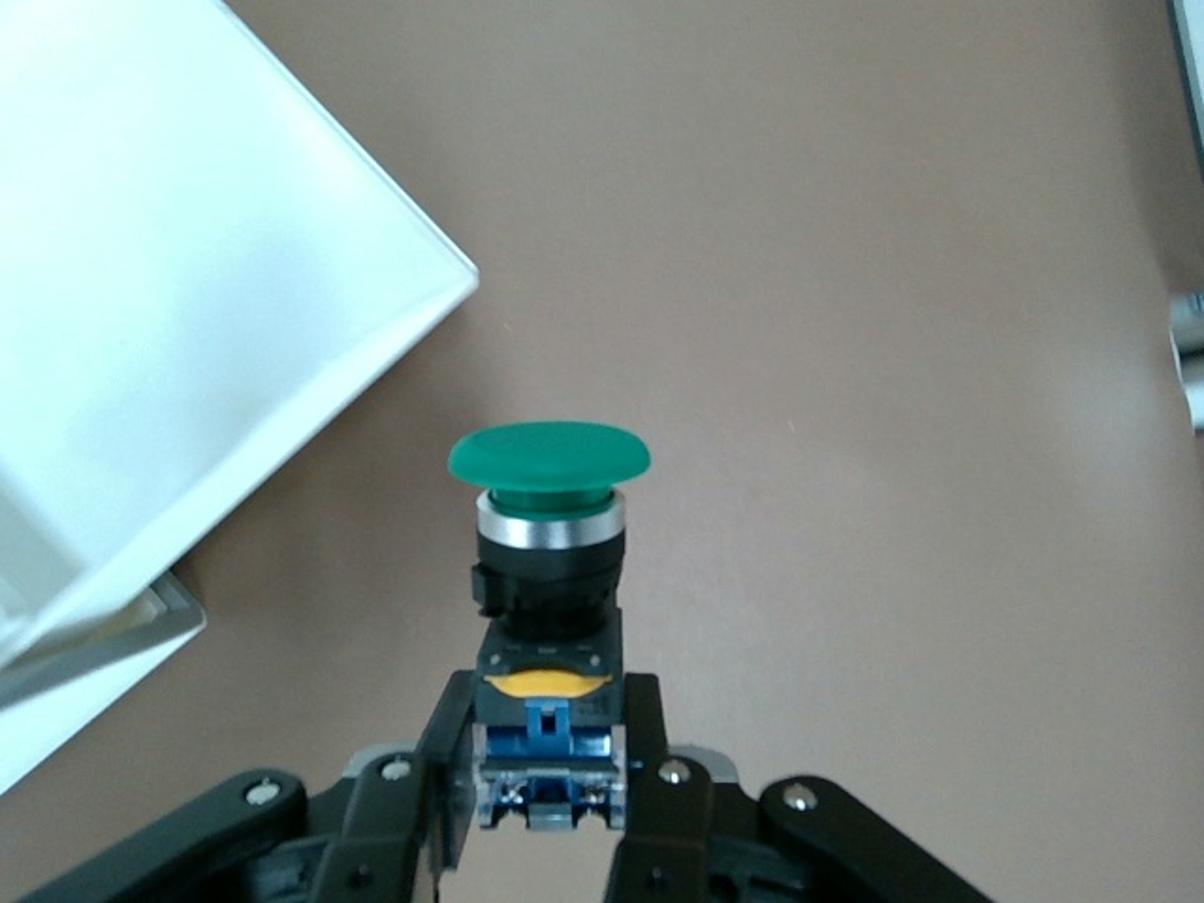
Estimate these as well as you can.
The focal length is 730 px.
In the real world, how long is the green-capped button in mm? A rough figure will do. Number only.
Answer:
38
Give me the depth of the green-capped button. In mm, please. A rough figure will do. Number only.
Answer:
137
